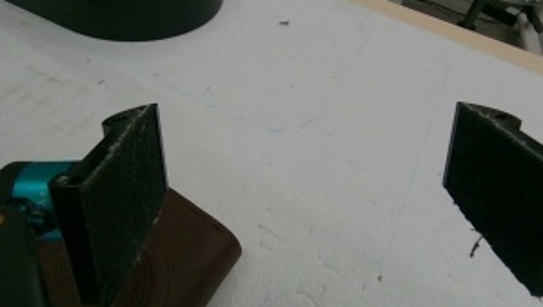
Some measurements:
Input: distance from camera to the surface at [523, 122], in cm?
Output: 29 cm
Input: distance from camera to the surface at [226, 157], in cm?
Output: 23 cm
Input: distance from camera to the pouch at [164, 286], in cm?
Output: 15 cm
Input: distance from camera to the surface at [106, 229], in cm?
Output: 8 cm
